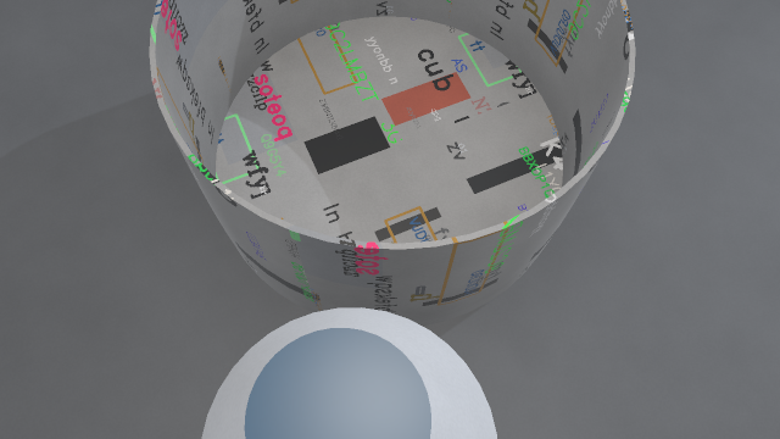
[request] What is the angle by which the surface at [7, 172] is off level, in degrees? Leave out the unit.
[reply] 0
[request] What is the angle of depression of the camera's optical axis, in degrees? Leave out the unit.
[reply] 66
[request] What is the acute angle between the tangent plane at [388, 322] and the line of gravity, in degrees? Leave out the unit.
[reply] 33
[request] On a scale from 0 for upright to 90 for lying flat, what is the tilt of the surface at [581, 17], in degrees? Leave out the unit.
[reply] 0
